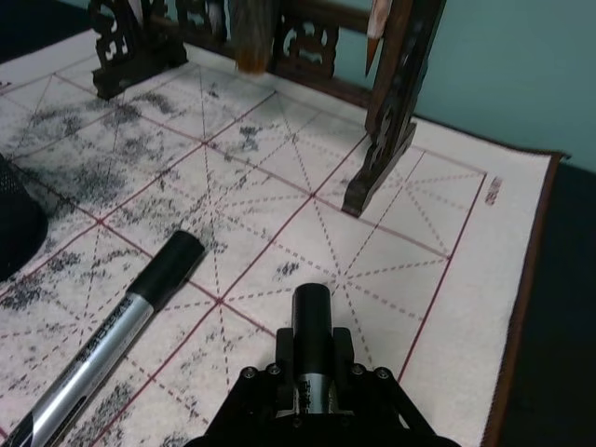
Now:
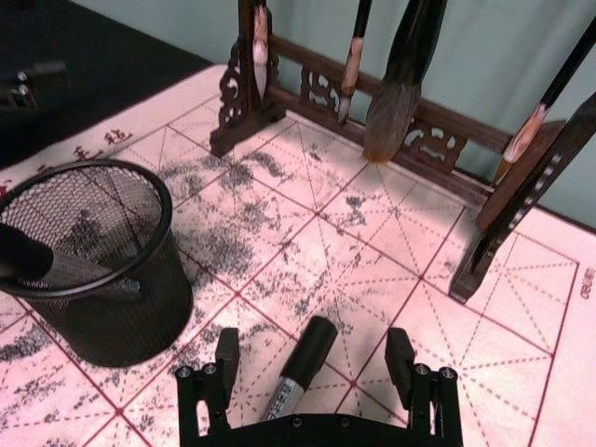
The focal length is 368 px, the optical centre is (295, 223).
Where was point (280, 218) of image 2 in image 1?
[163, 149]
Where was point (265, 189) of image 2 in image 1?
[152, 125]
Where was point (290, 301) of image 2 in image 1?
[160, 225]
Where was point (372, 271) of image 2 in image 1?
[257, 191]
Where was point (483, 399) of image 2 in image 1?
[367, 305]
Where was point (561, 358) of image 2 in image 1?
[458, 260]
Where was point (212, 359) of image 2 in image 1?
[57, 288]
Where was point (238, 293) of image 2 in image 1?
[101, 221]
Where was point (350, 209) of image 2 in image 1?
[243, 137]
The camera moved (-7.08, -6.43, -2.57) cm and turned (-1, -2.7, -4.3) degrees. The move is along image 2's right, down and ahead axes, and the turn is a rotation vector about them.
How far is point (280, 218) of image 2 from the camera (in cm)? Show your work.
Match in image 1: (163, 149)
Lens distortion: small
With the camera's turn undone = (163, 149) rotated by (1, 2.7, 4.3) degrees = (188, 135)
Parallax in x = 188 − 280 = -92 px
Pixels from centre = 188 − 295 = -107 px
Depth = (focal length × move right − pixels from centre × move ahead) / parallax = (368 × (-7.08) − (-107) × (-2.57)) / (-92) = (-2605.44 − 274.99) / (-92) = -2880.43 / (-92) = 31.3 cm
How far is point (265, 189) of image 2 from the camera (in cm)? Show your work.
Match in image 1: (152, 125)
Lens distortion: small
With the camera's turn undone = (152, 125) rotated by (1, 2.7, 4.3) degrees = (179, 110)
Parallax in x = 179 − 265 = -86 px
Pixels from centre = 179 − 295 = -116 px
Depth = (focal length × move right − pixels from centre × move ahead) / parallax = (368 × (-7.08) − (-116) × (-2.57)) / (-86) = (-2605.44 − 298.12) / (-86) = -2903.56 / (-86) = 33.8 cm
